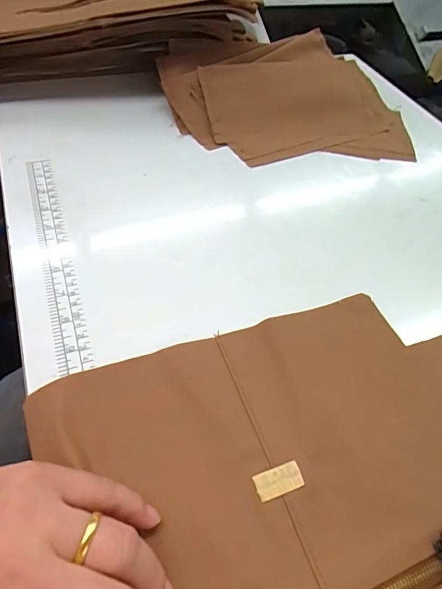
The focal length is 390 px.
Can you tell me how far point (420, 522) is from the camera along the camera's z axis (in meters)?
0.220

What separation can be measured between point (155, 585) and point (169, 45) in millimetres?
520

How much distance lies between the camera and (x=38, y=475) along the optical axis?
0.178 metres

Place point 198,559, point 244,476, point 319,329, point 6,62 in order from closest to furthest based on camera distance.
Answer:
point 198,559
point 244,476
point 319,329
point 6,62

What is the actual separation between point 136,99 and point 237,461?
0.433 meters

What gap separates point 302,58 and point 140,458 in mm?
501

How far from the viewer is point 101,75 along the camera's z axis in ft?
1.645

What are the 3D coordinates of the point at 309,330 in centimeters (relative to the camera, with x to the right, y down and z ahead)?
(6.7, 2.7, 29.1)

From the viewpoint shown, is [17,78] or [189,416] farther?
[17,78]

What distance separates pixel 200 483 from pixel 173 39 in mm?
477

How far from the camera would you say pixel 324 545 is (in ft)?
0.685

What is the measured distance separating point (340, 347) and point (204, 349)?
10.0cm

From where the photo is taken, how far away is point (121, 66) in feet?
1.613

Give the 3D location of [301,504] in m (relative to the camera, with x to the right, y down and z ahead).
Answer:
(0.046, 0.119, 0.219)

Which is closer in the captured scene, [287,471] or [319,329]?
[287,471]

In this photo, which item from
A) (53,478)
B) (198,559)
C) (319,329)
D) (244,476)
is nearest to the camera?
(53,478)

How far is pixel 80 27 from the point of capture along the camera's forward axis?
0.409 metres

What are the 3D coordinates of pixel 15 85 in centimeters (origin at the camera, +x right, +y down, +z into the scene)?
(-25.2, -25.5, 47.3)

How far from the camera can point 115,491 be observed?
7.60 inches

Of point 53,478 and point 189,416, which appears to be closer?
point 53,478

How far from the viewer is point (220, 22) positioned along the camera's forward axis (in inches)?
17.53

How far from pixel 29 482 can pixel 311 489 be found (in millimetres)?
150

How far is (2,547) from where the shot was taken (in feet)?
0.479
